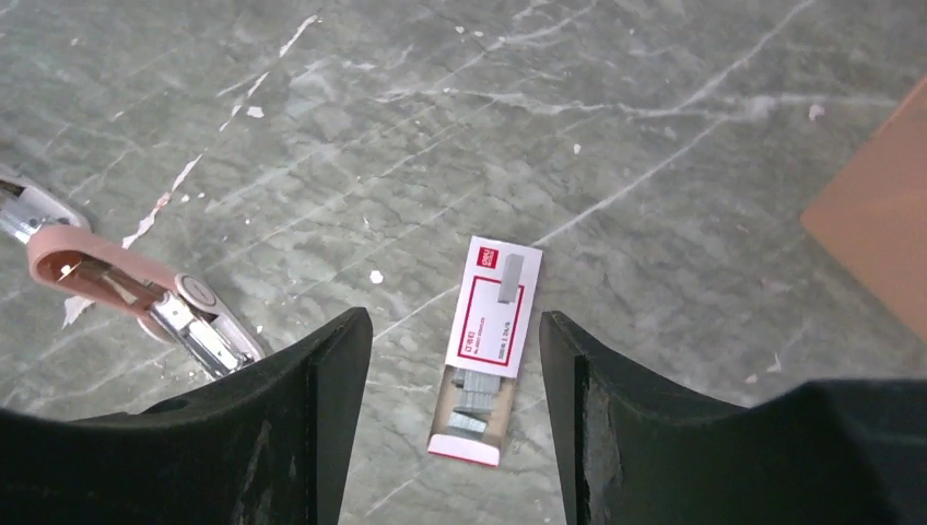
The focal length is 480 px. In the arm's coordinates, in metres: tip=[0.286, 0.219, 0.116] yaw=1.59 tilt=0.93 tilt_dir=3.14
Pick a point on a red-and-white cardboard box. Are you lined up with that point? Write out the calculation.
Red-and-white cardboard box: pixel (491, 317)
Where the gripper would land if it went straight down: (456, 308)
Error right in the picture ≈ 0.018 m
Error up in the picture ≈ -0.005 m
Picture right, in the arm's axes = (cos(yaw), sin(yaw)) = (cos(1.59), sin(1.59)) = (-0.019, 1.000)
Picture up, in the arm's axes = (-sin(yaw), cos(yaw)) = (-1.000, -0.019)
Move = error right * picture right + error up * picture up = 0.018 * (-0.019, 1.000) + (-0.005) * (-1.000, -0.019) = (0.005, 0.018) m
New position = tip + move = (0.286, 0.219) + (0.005, 0.018) = (0.291, 0.237) m
Length of the move = sqrt(0.005^2 + 0.018^2) = 0.019 m
Lined up (within 0.02 m)? 0.019 < 0.02, so yes
